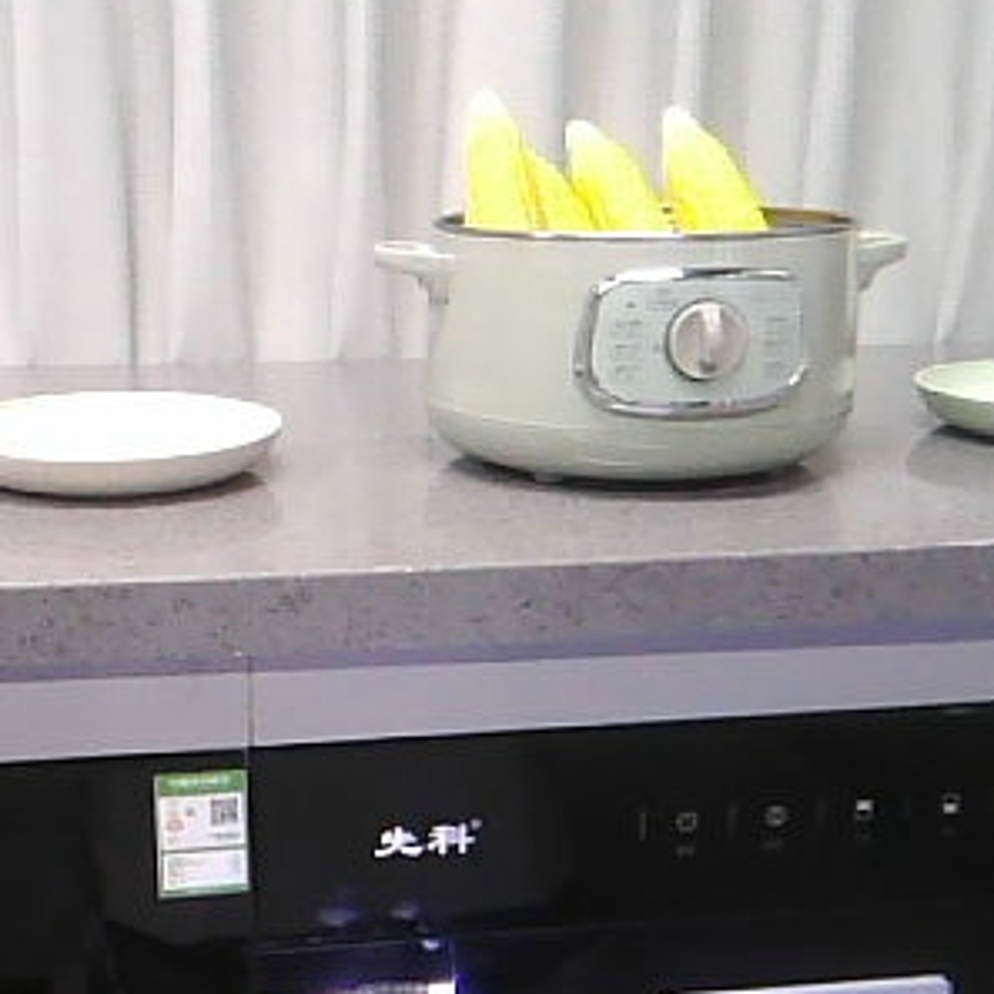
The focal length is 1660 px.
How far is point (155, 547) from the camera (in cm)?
80.2
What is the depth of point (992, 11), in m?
1.33
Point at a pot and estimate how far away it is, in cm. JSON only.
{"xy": [594, 356], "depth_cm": 85.3}
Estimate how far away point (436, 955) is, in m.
0.85
